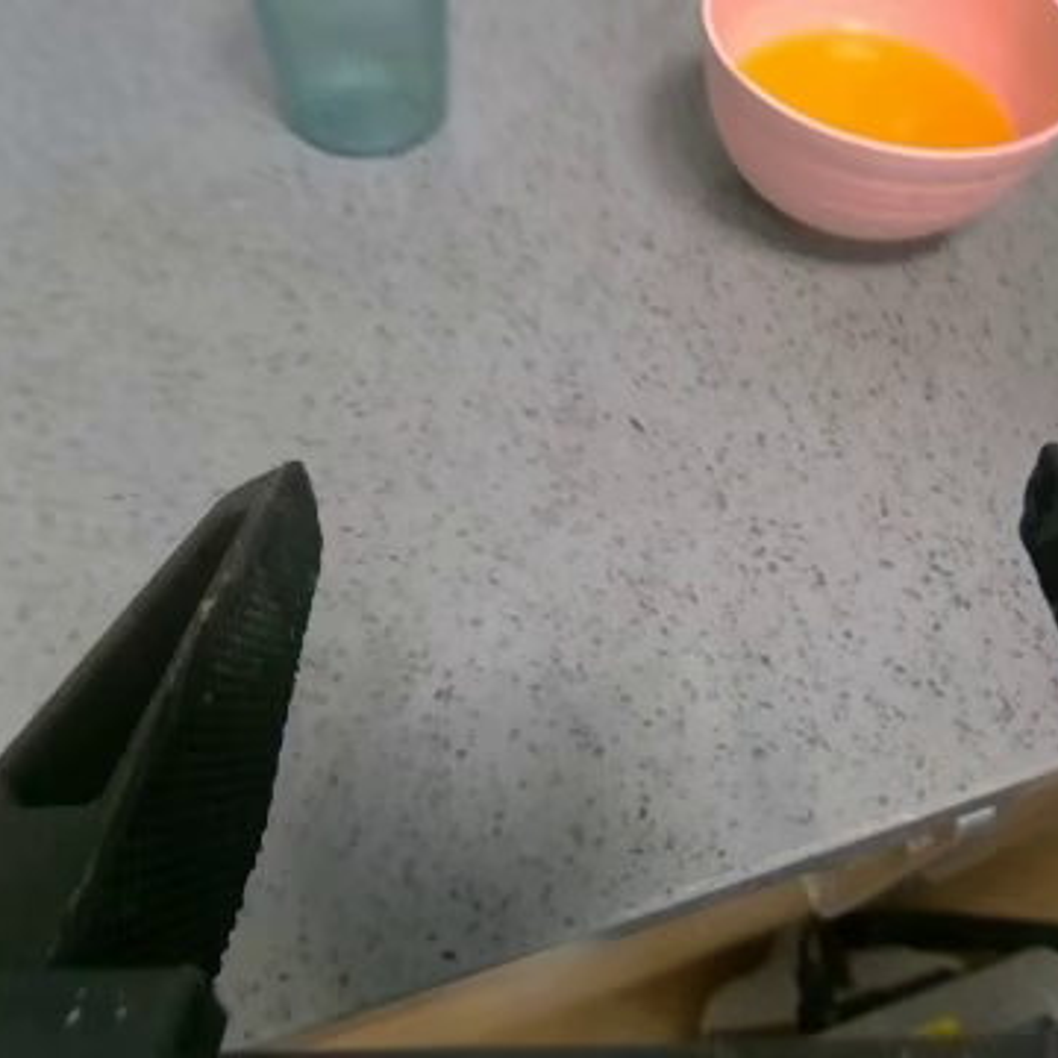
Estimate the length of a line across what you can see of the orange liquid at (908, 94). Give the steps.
Actual span ≈ 11.0 cm
Edge pixels: (750, 55), (1009, 120)
Apparent span = √((1009 - 750)² + (120 - 55)²) = 267 px
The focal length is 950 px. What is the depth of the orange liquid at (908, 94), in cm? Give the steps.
Distance = focal length · actual span / apparent span = 950 · 11.0 / 267 = 39.1 cm
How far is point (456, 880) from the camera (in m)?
0.258
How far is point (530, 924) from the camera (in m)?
0.254
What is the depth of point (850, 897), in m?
0.274
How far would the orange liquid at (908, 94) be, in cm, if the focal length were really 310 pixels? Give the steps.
Distance = focal length · actual span / apparent span = 310 · 11.0 / 267 = 12.8 cm
